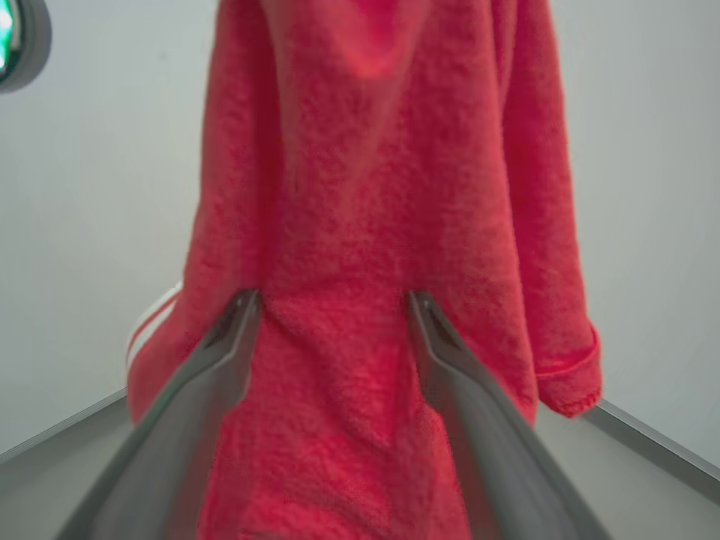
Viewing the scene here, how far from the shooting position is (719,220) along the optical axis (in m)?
0.431

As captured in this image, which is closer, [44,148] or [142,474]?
[142,474]

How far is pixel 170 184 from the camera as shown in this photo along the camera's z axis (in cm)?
43.7

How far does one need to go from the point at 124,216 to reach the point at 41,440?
13.79 inches

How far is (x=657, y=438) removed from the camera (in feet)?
1.874

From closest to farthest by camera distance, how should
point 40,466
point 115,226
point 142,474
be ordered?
1. point 142,474
2. point 115,226
3. point 40,466

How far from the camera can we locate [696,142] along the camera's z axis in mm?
418

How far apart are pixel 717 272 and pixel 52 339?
794mm

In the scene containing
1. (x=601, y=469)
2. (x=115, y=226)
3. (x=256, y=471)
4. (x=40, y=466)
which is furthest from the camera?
(x=601, y=469)

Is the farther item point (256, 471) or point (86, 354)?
point (86, 354)

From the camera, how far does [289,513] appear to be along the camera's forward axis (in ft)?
0.411

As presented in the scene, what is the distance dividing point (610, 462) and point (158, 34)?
0.846 m

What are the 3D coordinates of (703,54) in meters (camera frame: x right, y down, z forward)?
(0.346, -0.217, 0.384)

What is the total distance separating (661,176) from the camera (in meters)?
0.451

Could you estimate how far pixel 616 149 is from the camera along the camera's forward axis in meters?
0.469

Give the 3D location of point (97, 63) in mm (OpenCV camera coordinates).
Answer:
(-255, -203, 325)

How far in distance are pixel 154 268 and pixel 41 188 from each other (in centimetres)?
16.6

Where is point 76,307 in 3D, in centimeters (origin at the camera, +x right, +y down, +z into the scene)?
(-35.0, 4.7, 41.4)

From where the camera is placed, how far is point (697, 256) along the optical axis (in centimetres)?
45.8

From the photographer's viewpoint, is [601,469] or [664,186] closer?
[664,186]

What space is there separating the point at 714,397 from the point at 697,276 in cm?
16.8

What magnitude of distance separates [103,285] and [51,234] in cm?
9.1

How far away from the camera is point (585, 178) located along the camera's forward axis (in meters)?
0.502
